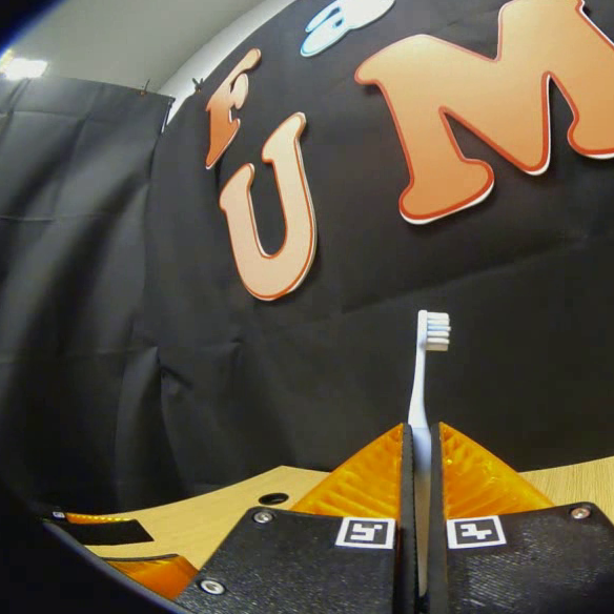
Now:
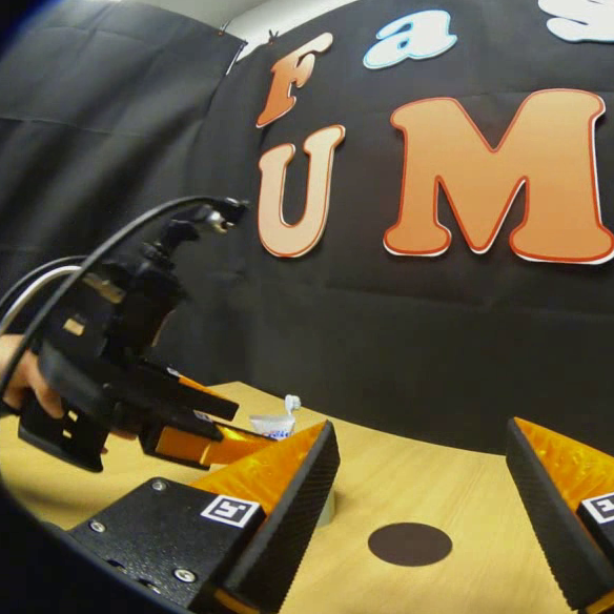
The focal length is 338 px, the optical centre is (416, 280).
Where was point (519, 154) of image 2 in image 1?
[527, 53]
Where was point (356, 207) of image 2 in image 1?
[348, 194]
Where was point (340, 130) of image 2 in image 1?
[298, 118]
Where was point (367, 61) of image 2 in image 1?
[305, 51]
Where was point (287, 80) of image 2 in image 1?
[225, 108]
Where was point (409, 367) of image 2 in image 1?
[508, 377]
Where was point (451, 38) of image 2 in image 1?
[387, 0]
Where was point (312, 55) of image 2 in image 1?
[244, 74]
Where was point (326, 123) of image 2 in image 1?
[280, 121]
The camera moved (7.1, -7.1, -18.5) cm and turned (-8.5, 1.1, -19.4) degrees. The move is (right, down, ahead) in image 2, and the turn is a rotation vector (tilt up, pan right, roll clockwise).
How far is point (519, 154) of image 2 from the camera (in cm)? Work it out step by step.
Match in image 1: (527, 53)
Lens distortion: too large to triangulate
Depth by eye ≈ 43.6 cm
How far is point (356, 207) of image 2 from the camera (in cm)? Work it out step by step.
Match in image 1: (348, 194)
Lens distortion: too large to triangulate
Depth by eye ≈ 58.7 cm
